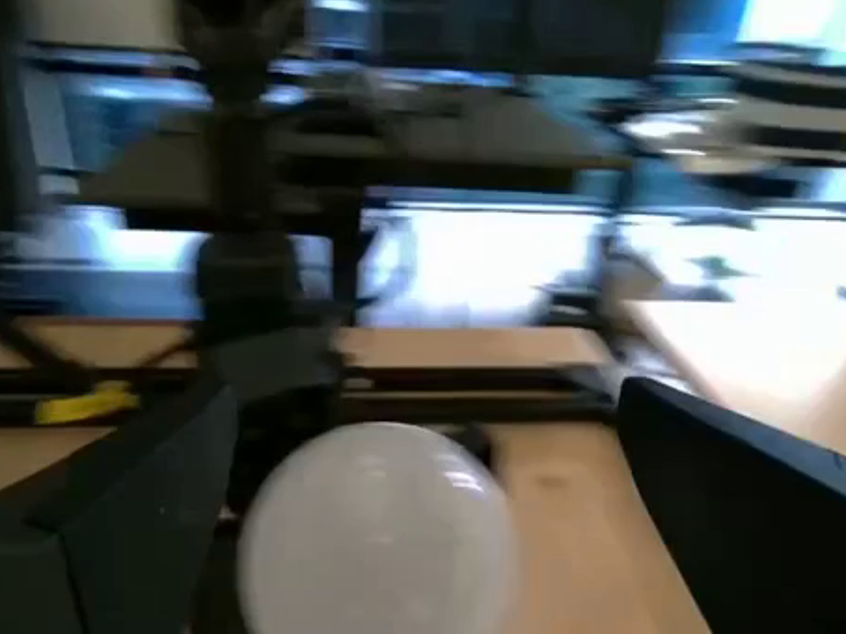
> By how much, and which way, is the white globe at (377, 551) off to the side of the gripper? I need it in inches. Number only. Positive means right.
-0.4
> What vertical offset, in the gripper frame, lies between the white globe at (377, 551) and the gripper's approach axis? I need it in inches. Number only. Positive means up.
-1.2
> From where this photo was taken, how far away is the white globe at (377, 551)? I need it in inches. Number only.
4.5
